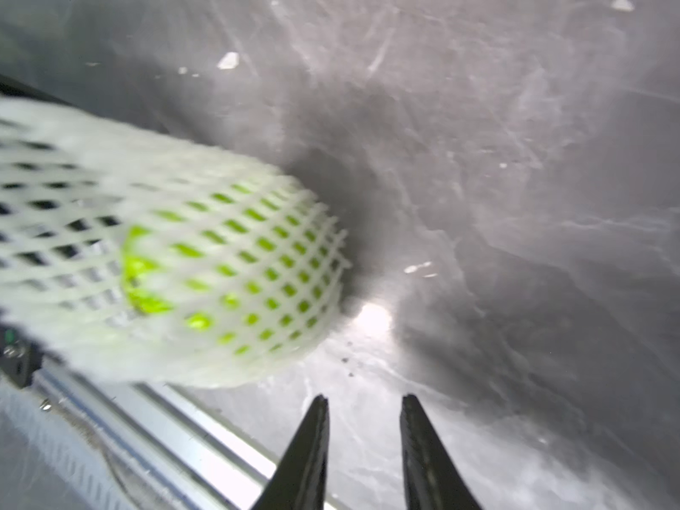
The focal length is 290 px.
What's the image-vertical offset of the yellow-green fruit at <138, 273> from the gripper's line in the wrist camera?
4.8cm up.
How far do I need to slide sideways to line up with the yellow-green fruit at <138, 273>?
6.0cm left.
